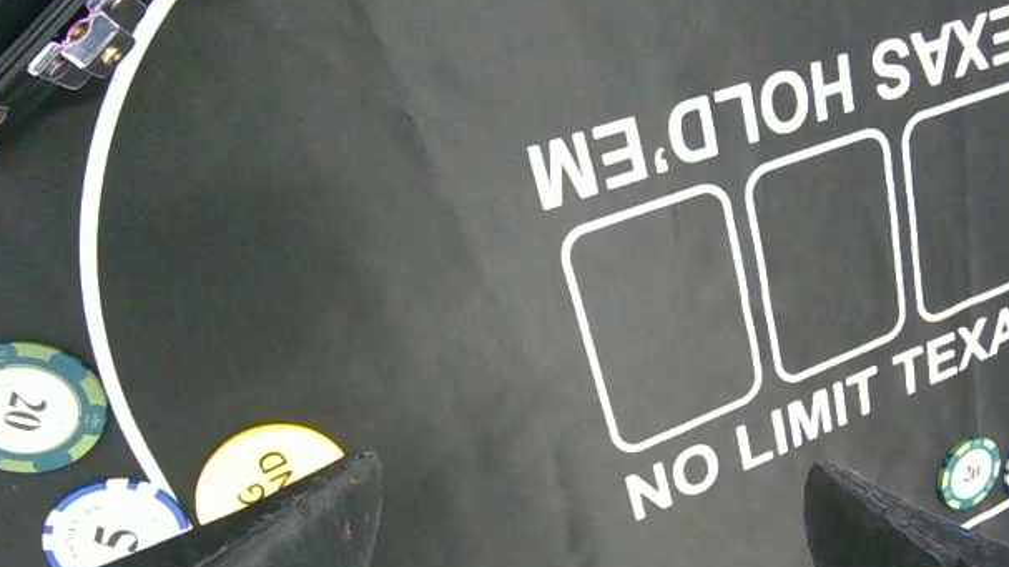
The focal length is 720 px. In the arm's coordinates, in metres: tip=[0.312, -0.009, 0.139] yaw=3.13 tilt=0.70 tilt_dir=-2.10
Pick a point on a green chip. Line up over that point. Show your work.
Green chip: at (24, 404)
Where the gripper would land: (464, 347)
Offset right in the picture ≈ -0.132 m
Offset up in the picture ≈ -0.006 m
Picture right, in the arm's axes = (cos(yaw), sin(yaw)) = (cos(3.13), sin(3.13)) = (-1.000, 0.012)
Picture up, in the arm's axes = (-sin(yaw), cos(yaw)) = (-0.012, -1.000)
Move = offset right × picture right + offset up × picture up = -0.132 × (-1.000, 0.012) + (-0.006) × (-0.012, -1.000) = (0.132, 0.004) m
New position = tip + move = (0.312, -0.009) + (0.132, 0.004) = (0.444, -0.005) m
Length of the move = √(0.132² + 0.004²) = 0.132 m
Already lined up (within 0.02 m)? 0.132 ≥ 0.02, so no
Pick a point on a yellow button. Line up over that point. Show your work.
Yellow button: at (273, 454)
Where the gripper would land: (464, 347)
Offset right in the picture ≈ -0.067 m
Offset up in the picture ≈ -0.030 m
Picture right, in the arm's axes = (cos(yaw), sin(yaw)) = (cos(3.13), sin(3.13)) = (-1.000, 0.012)
Picture up, in the arm's axes = (-sin(yaw), cos(yaw)) = (-0.012, -1.000)
Move = offset right × picture right + offset up × picture up = -0.067 × (-1.000, 0.012) + (-0.030) × (-0.012, -1.000) = (0.067, 0.029) m
New position = tip + move = (0.312, -0.009) + (0.067, 0.029) = (0.379, 0.020) m
Length of the move = √(0.067² + 0.029²) = 0.073 m
Already lined up (within 0.02 m)? 0.073 ≥ 0.02, so no
